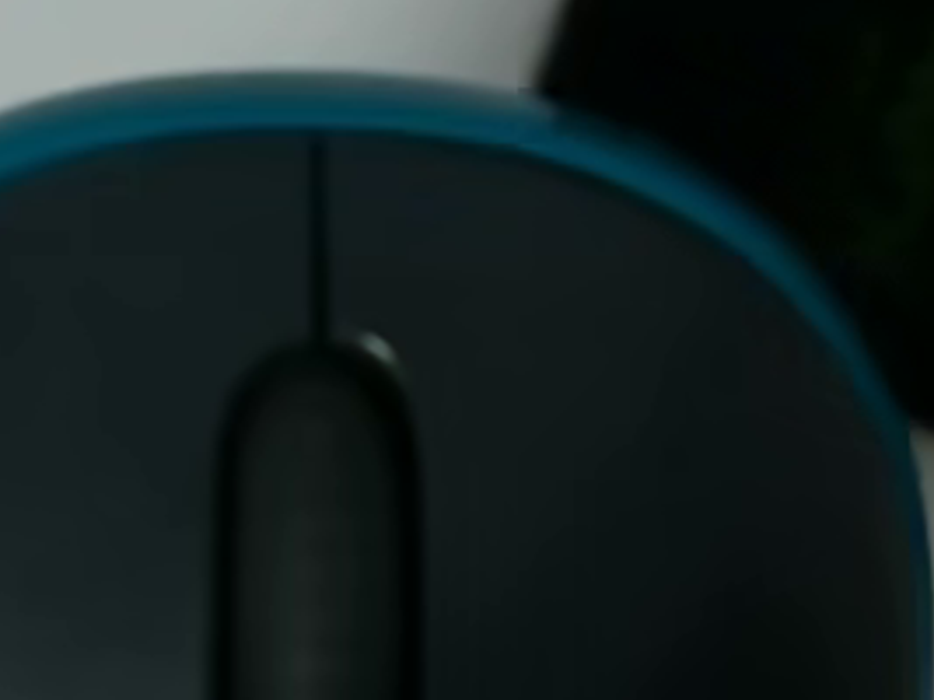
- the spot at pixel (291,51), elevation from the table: 0 mm
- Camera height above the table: 238 mm
